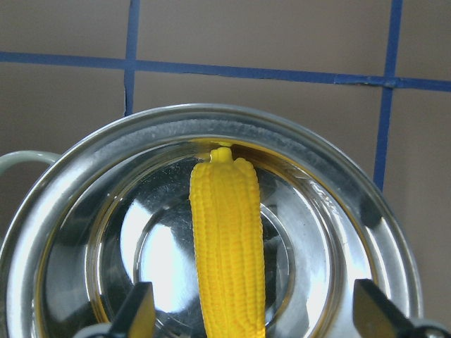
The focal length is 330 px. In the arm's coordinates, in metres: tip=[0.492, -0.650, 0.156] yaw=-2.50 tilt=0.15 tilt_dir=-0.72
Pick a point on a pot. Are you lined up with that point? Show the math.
Pot: at (102, 225)
Going straight down, the gripper lands at: (248, 261)
Offset right in the image: about -0.111 m
Offset up in the image: about 0.022 m
Image right, in the arm's axes = (cos(yaw), sin(yaw)) = (cos(-2.50), sin(-2.50)) = (-0.801, -0.598)
Image up, in the arm's axes = (-sin(yaw), cos(yaw)) = (0.598, -0.801)
Move = offset right * image right + offset up * image up = -0.111 * (-0.801, -0.598) + 0.022 * (0.598, -0.801) = (0.102, 0.049) m
Target = tip + move = (0.492, -0.650) + (0.102, 0.049) = (0.594, -0.601) m
Distance to move = sqrt(0.102^2 + 0.049^2) = 0.113 m
Lined up (within 0.02 m)? 0.113 >= 0.02, so no
